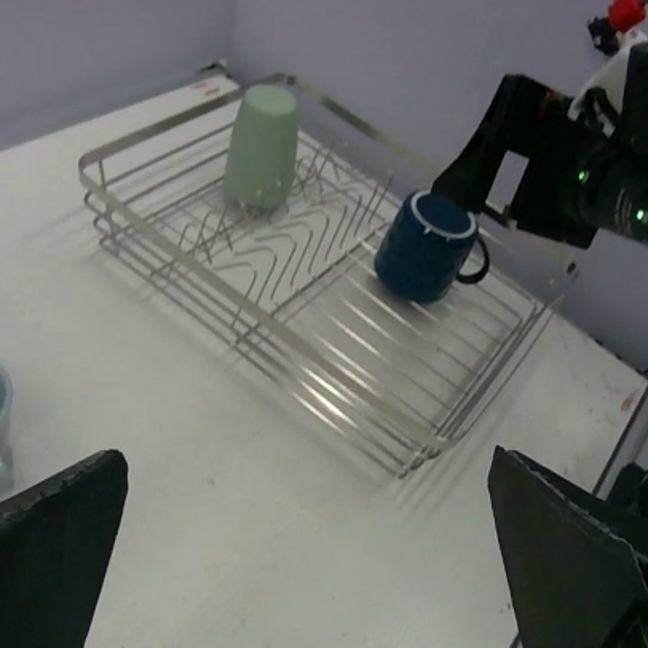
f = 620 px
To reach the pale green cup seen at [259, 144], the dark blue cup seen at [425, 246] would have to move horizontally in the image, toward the left.
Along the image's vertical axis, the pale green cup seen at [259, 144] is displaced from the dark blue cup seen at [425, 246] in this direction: up.
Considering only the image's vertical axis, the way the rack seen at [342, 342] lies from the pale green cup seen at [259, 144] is down.
